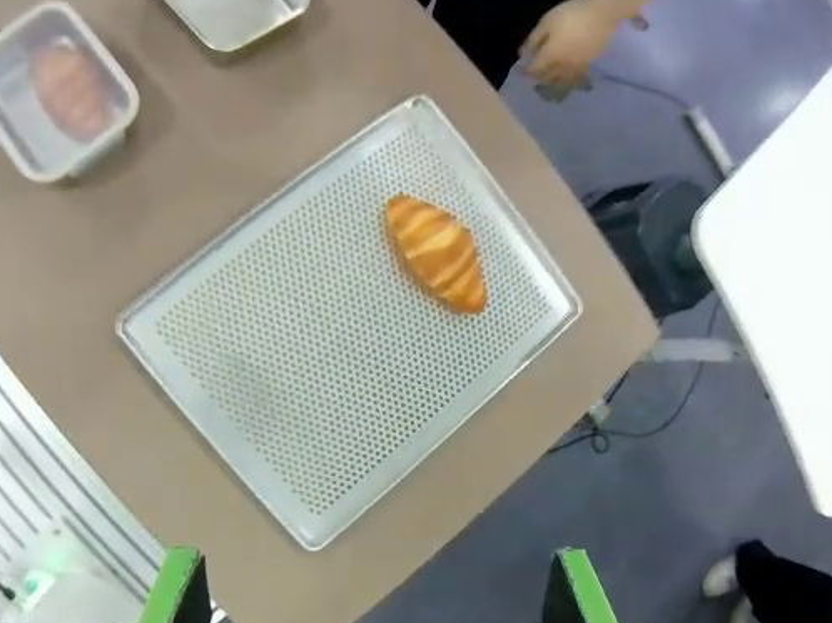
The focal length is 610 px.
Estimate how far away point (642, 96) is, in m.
1.692
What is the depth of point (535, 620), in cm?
170.0
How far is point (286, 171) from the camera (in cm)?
58.6
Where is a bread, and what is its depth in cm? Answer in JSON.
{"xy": [433, 244], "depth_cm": 57.6}
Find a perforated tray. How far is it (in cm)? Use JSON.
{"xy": [296, 344], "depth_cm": 59.9}
